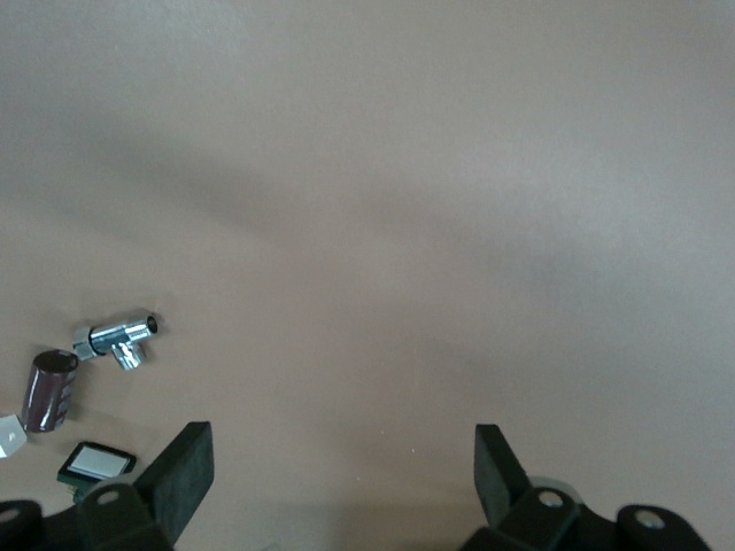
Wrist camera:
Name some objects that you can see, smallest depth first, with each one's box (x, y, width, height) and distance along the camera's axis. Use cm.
- chrome metal pipe fitting: [74, 312, 84, 59], 33.5 cm
- dark brown cylinder: [21, 350, 57, 83], 33.6 cm

